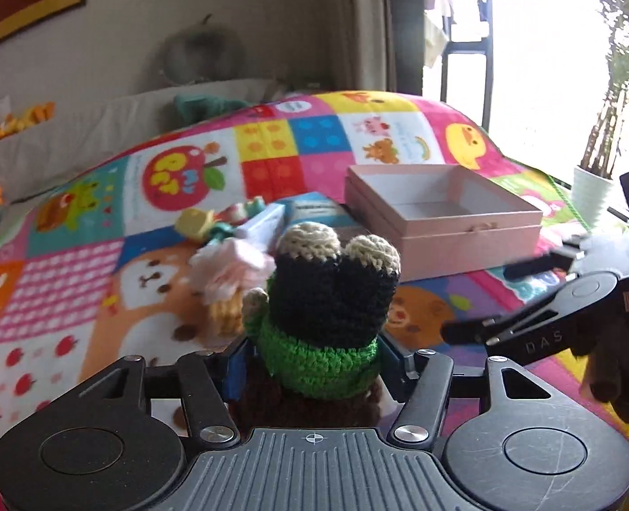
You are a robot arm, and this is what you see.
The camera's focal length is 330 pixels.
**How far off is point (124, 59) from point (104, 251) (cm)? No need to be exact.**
113 cm.

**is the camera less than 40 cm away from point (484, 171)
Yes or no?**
No.

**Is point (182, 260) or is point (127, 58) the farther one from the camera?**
Point (127, 58).

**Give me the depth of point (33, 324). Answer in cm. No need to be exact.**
28 cm.

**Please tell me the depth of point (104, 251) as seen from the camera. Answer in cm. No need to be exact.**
41 cm.

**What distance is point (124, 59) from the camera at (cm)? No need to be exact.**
103 cm.

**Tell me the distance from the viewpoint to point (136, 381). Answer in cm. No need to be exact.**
7 cm.

